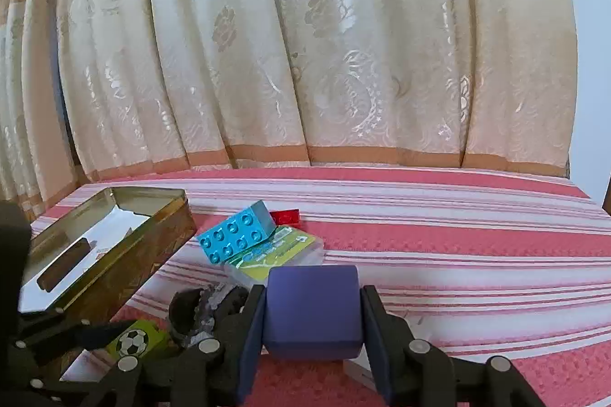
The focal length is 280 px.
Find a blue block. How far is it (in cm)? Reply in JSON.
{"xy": [251, 226], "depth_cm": 23.4}
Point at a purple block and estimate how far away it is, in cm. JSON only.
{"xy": [312, 304], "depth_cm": 10.8}
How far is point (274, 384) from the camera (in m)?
0.153
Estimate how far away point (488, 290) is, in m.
0.199
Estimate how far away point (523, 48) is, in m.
0.283
